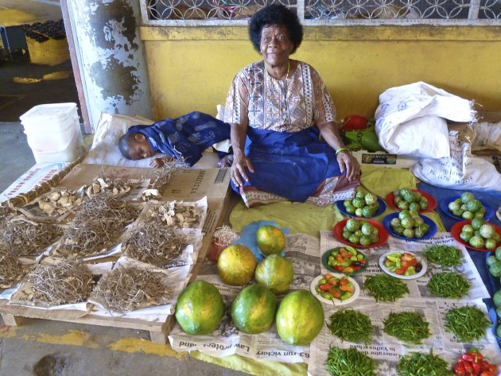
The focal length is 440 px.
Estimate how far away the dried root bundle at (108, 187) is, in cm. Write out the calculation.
Edge pixels: (77, 190), (132, 186)
Actual size ~ 36.6 cm
Size in the image = sqrt((132 - 77)**2 + (190 - 186)**2) = 55 px
Depth = focal length * actual size / size in the image = 440 * 36.6 / 55 = 292.8 cm
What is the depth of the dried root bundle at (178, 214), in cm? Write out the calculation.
Edge pixels: (149, 210), (201, 218)
Actual size ~ 31.7 cm
Size in the image = sqrt((201 - 149)**2 + (218 - 210)**2) = 53 px
Depth = focal length * actual size / size in the image = 440 * 31.7 / 53 = 263.2 cm
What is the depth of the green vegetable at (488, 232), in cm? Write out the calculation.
Edge pixels: (479, 232), (496, 232)
Actual size ~ 9.5 cm
Size in the image = 496 - 479 = 17 px
Depth = focal length * actual size / size in the image = 440 * 9.5 / 17 = 245.9 cm
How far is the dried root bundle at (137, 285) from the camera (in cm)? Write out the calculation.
Edge pixels: (95, 293), (166, 277)
Actual size ~ 34.0 cm
Size in the image = sqrt((166 - 95)**2 + (293 - 277)**2) = 73 px
Depth = focal length * actual size / size in the image = 440 * 34.0 / 73 = 204.9 cm
